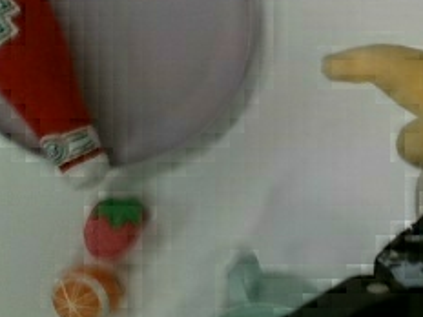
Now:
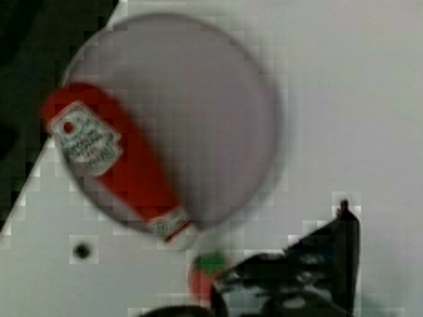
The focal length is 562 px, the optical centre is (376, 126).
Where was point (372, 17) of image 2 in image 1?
[385, 21]
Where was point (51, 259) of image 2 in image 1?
out of view
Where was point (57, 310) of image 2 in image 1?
out of view
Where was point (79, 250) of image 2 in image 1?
out of view
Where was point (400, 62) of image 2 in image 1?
hidden
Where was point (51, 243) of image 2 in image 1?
out of view
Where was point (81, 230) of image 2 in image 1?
out of view
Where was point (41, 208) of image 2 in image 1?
out of view
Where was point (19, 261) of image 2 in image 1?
out of view
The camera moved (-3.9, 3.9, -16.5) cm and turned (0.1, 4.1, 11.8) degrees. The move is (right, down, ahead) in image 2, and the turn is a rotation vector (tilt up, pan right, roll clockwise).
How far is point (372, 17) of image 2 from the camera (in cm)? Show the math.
Match in image 1: (385, 21)
Lens distortion: small
With the camera's turn undone = (385, 21) rotated by (-0.1, -4.1, -11.8) degrees = (323, 26)
Disparity in x = 323 − 372 = -49 px
Pixels from centre = 323 − 376 = -53 px
Depth = (focal length × move right − pixels from centre × move ahead) ÷ disparity = (562 × (-3.9) − (-53) × (-16.5)) ÷ (-49) = (-2191.8 − 874.5) ÷ (-49) = -3066.3 ÷ (-49) = 62.6 cm
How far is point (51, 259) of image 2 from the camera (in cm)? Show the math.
Match in image 1: out of view, so can't triangulate
Depth ≈ 60.6 cm
